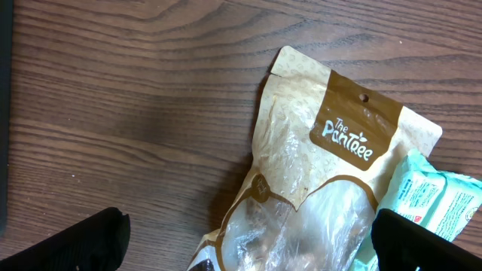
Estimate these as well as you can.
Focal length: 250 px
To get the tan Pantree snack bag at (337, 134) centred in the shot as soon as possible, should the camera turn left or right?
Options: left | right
right
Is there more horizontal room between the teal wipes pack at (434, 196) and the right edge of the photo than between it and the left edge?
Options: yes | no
no
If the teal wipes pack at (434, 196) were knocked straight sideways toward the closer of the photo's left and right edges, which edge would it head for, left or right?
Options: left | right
right
